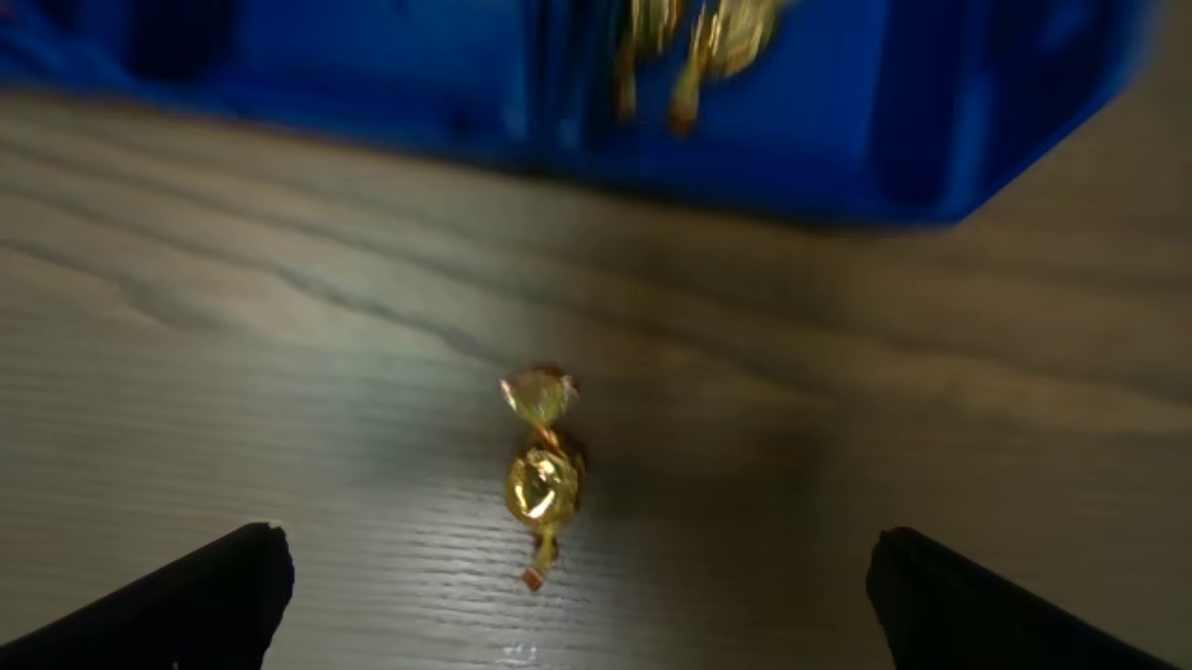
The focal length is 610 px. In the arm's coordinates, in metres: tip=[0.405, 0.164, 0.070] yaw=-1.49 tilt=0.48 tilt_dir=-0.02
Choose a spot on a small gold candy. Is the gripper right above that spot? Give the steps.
Small gold candy: pixel (537, 477)
Going straight down, the gripper lands at: (580, 437)
Error right in the picture ≈ -0.012 m
Error up in the picture ≈ -0.009 m
Picture right, in the arm's axes = (cos(yaw), sin(yaw)) = (cos(-1.49), sin(-1.49)) = (0.081, -0.997)
Picture up, in the arm's axes = (-sin(yaw), cos(yaw)) = (0.997, 0.081)
Move = error right × picture right + error up × picture up = -0.012 × (0.081, -0.997) + (-0.009) × (0.997, 0.081) = (-0.010, 0.011) m
New position = tip + move = (0.405, 0.164) + (-0.010, 0.011) = (0.395, 0.175) m
Distance to move = √((-0.010)² + 0.011²) = 0.015 m
Lined up (within 0.02 m)? 0.015 < 0.02, so yes
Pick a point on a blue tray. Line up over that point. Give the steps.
Blue tray: pixel (894, 131)
Going straight down, the gripper lands at: (580, 437)
Error right in the picture ≈ 0.082 m
Error up in the picture ≈ 0.089 m
Picture right, in the arm's axes = (cos(yaw), sin(yaw)) = (cos(-1.49), sin(-1.49)) = (0.081, -0.997)
Picture up, in the arm's axes = (-sin(yaw), cos(yaw)) = (0.997, 0.081)
Move = error right × picture right + error up × picture up = 0.082 × (0.081, -0.997) + 0.089 × (0.997, 0.081) = (0.095, -0.075) m
New position = tip + move = (0.405, 0.164) + (0.095, -0.075) = (0.500, 0.089) m
Distance to move = √(0.095² + (-0.075)²) = 0.121 m
Already lined up (within 0.02 m)? 0.121 ≥ 0.02, so no
